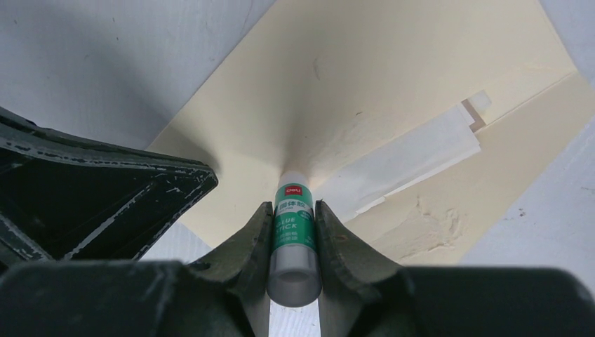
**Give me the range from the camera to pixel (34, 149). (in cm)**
10.6 cm

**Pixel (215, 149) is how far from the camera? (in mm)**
173 mm

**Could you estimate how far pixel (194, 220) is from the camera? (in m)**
0.199 m

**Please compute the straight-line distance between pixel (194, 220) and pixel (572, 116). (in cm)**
21.5 cm

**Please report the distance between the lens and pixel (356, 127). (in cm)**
15.5 cm

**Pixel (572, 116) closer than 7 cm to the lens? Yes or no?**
No

